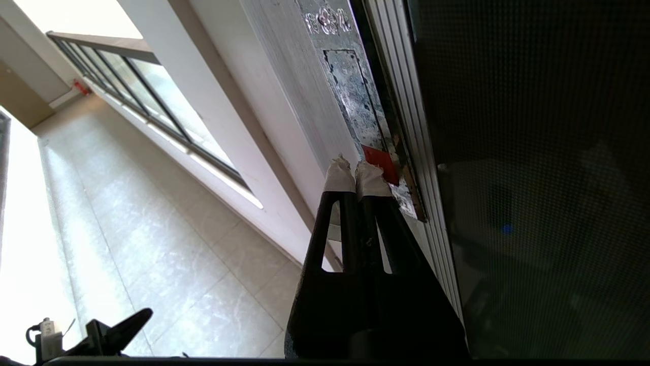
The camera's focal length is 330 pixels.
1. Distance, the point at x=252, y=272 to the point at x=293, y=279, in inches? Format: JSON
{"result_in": 11.9}
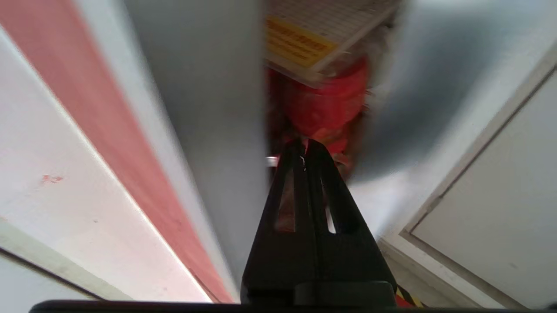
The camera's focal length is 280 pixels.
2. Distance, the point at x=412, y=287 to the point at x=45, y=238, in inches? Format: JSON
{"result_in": 49.8}
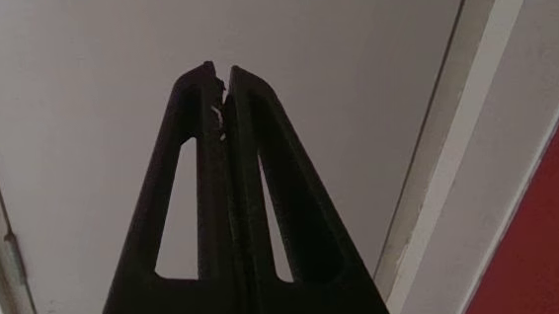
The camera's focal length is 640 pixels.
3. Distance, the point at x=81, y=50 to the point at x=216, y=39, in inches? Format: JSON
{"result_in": 5.3}
